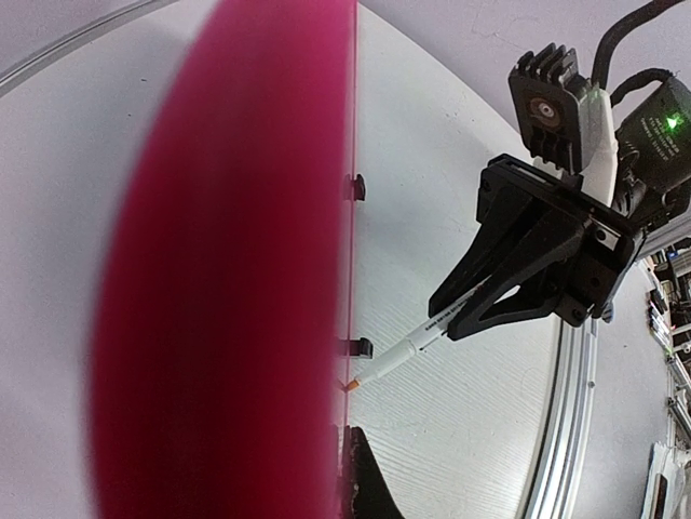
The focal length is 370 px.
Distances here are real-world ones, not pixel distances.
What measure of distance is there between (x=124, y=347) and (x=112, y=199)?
124 millimetres

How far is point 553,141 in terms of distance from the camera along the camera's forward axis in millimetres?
140

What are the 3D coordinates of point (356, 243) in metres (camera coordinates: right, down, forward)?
(0.020, -0.009, 0.356)

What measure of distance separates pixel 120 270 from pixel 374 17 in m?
0.624

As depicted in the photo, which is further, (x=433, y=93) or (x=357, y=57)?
(x=433, y=93)

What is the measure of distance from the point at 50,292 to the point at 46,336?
1.32 inches

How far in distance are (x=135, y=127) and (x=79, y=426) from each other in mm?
263

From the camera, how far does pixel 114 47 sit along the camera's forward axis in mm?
325

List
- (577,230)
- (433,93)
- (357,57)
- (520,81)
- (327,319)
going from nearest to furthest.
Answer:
1. (520,81)
2. (577,230)
3. (327,319)
4. (357,57)
5. (433,93)

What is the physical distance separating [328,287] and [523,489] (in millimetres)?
322

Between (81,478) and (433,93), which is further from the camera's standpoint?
(433,93)

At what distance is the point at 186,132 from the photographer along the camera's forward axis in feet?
1.048

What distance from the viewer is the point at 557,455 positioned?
350 mm

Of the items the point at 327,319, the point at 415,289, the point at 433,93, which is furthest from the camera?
the point at 433,93

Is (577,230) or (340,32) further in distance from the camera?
(340,32)

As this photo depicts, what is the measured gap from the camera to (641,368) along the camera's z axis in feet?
1.788

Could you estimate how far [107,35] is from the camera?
1.071 feet

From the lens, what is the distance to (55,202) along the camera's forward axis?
0.241 meters

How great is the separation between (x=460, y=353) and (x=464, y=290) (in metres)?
0.215

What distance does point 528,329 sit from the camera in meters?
0.422

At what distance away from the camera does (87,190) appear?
25.8 centimetres

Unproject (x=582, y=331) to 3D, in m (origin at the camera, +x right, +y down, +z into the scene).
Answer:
(0.374, 0.119, 0.464)

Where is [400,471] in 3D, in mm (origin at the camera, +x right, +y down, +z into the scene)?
(55, 189, 276)
